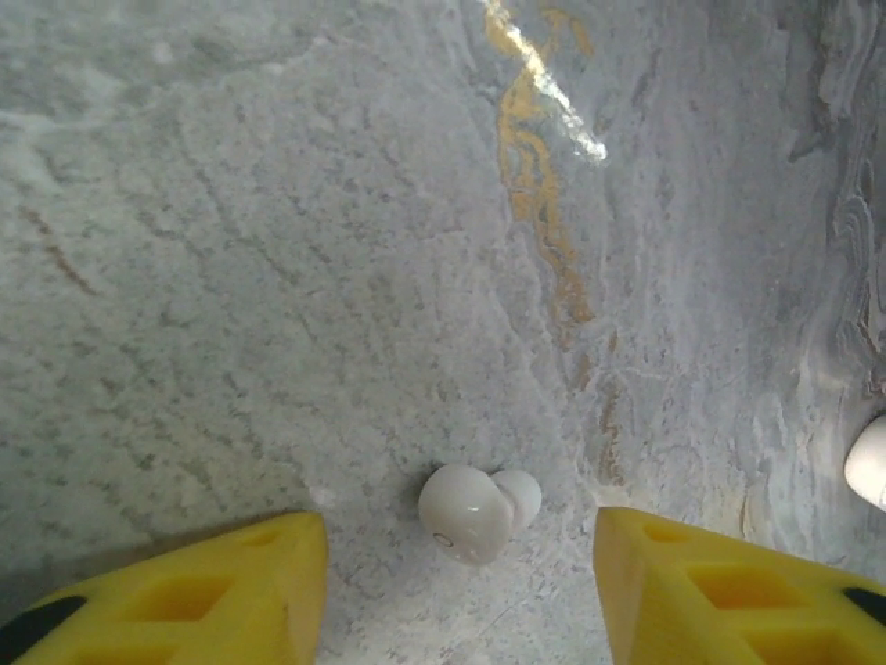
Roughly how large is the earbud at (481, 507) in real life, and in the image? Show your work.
True size ≈ 1.8 cm
Endpoints: (442, 468), (510, 536)
Size in pixels = √((510 − 442)² + (536 − 468)²) = 96 px
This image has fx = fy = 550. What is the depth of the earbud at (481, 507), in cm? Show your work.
Distance = focal length × true size / size in pixels = 550 × 1.8 / 96 = 10.3 cm
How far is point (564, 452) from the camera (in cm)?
12.4
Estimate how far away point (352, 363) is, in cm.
8.7
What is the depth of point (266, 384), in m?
0.08
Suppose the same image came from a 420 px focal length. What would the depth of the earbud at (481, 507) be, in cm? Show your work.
Distance = focal length × true size / size in pixels = 420 × 1.8 / 96 = 7.9 cm
